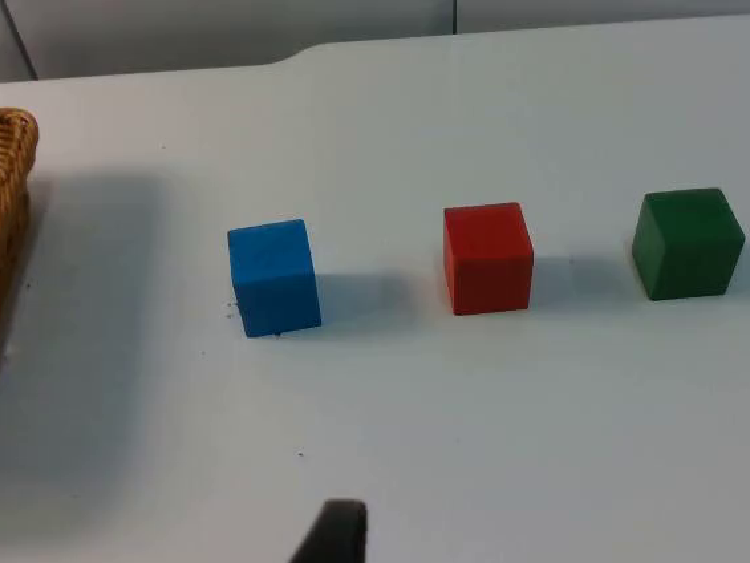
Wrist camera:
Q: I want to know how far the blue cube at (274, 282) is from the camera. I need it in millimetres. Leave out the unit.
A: 488
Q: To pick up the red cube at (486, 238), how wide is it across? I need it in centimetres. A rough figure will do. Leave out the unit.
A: 5
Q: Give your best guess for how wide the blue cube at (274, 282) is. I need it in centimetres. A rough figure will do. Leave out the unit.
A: 5
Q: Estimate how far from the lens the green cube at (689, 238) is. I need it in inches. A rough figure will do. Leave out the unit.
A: 19
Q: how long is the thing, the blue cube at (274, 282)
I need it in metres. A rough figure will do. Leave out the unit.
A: 0.07
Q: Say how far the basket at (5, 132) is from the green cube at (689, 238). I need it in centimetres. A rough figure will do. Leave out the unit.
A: 48
